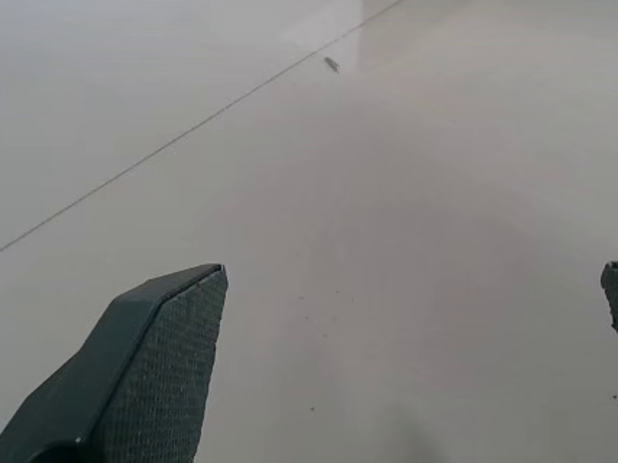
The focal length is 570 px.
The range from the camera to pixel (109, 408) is 0.06 m.
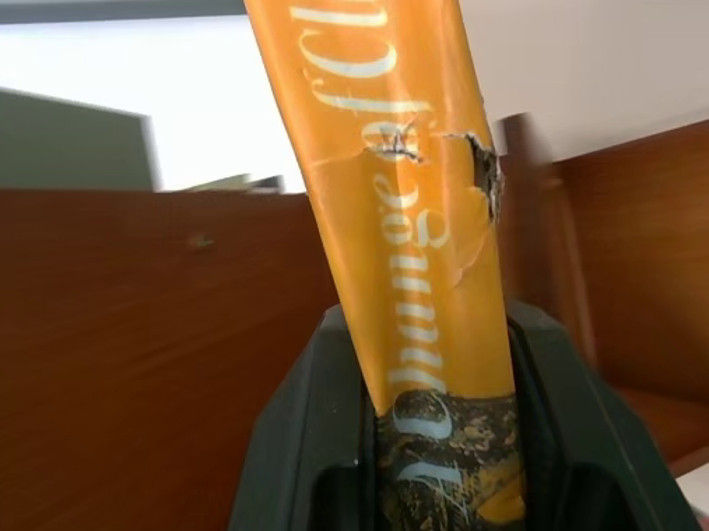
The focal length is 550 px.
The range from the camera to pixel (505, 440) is 0.06 m.
